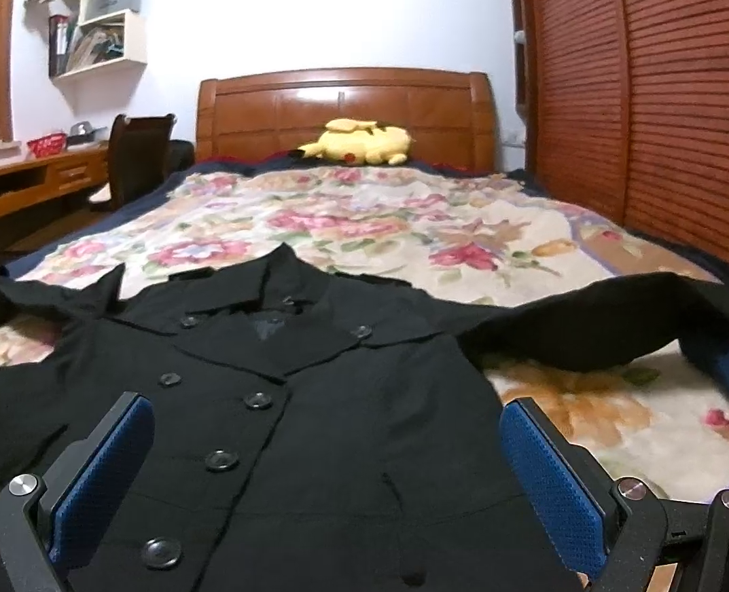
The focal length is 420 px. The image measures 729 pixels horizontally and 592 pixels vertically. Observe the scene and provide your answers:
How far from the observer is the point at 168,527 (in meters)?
0.204

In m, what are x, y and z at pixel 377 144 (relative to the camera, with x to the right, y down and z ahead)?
(0.062, -0.645, 1.705)

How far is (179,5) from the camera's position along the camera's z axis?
170.0cm

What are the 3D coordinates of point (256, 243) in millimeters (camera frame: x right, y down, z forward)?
(-229, -111, 863)

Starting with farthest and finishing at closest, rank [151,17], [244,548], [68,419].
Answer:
[151,17] > [68,419] > [244,548]

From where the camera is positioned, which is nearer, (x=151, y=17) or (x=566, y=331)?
(x=566, y=331)

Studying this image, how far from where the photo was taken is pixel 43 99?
1.593 metres

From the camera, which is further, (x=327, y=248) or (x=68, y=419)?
(x=327, y=248)

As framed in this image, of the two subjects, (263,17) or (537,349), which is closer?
(537,349)

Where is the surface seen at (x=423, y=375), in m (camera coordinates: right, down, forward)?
(0.056, 0.074, 0.384)

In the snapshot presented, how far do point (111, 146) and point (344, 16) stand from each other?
1.330m

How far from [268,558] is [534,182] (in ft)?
5.515

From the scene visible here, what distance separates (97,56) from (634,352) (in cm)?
248.3

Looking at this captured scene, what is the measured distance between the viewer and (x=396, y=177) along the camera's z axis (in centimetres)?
160.9

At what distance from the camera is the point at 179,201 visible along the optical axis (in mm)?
1367

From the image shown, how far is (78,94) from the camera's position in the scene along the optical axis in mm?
1849

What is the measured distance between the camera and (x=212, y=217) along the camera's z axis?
1106mm

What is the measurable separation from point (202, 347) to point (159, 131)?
1423 mm

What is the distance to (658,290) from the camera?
0.330 metres

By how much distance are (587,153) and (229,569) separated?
142.9 centimetres

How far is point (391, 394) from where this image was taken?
1.192 feet

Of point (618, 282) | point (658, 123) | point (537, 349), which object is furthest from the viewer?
point (658, 123)

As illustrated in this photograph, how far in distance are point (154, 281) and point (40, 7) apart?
2136 millimetres
